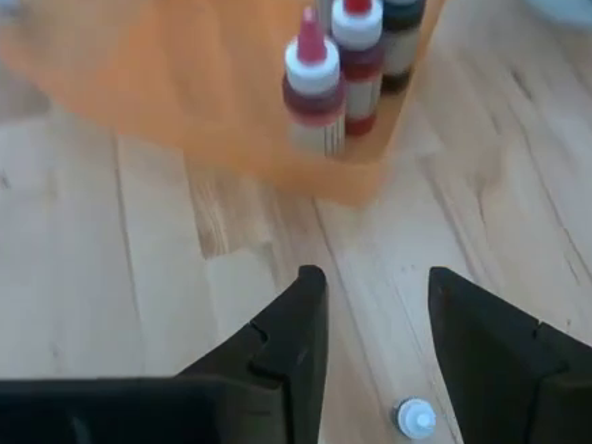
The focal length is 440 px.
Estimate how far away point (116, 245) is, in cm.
27.8
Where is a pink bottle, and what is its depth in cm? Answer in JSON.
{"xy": [312, 83], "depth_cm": 21.6}
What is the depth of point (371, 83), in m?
0.26
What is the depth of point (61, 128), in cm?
31.5
